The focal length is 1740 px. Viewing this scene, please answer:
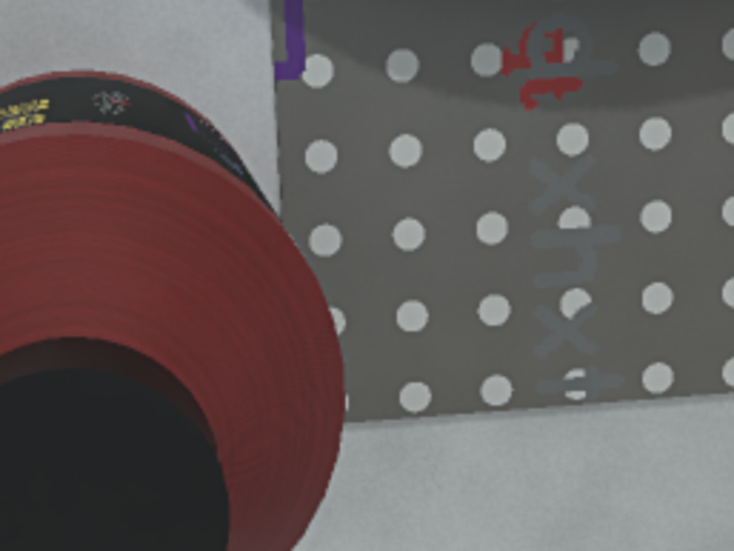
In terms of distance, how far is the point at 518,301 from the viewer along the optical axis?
1.014ft

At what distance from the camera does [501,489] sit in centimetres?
31.7

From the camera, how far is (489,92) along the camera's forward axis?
30.1 centimetres

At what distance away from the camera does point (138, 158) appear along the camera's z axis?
19.7 centimetres

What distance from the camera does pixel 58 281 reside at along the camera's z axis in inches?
7.16

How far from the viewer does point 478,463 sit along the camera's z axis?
31.6 cm

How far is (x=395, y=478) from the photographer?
31.4 centimetres

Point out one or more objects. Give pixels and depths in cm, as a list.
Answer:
- bottle (72,378): 16.1 cm
